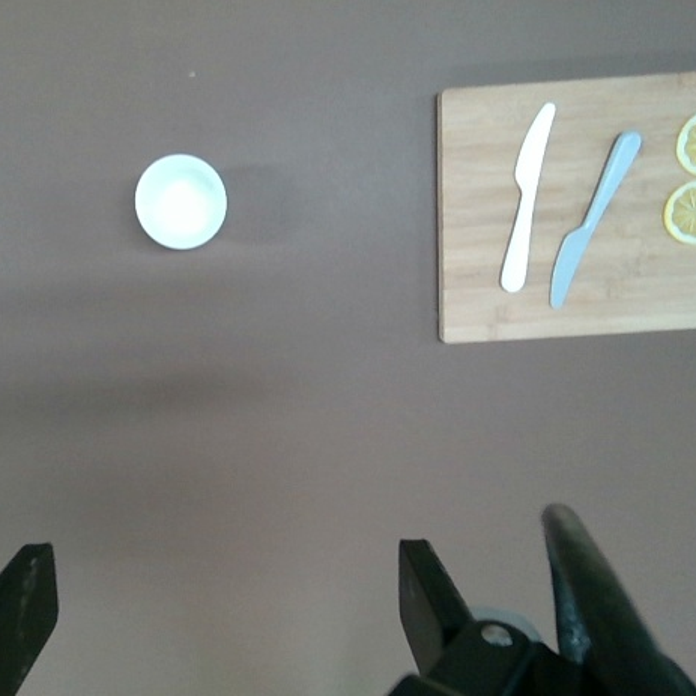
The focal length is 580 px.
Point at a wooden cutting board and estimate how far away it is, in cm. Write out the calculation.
Location: (641, 281)
Opposite edges: (584, 80), (599, 332)
Size in the image = √((599 - 584)² + (332 - 80)²) = 252 px
Physical size ≈ 23.8 cm
Depth = focal length × physical size / size in the image = 580 × 23.8 / 252 = 54.8 cm
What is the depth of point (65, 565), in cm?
63.9
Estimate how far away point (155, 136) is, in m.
0.55
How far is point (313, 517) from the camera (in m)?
0.63
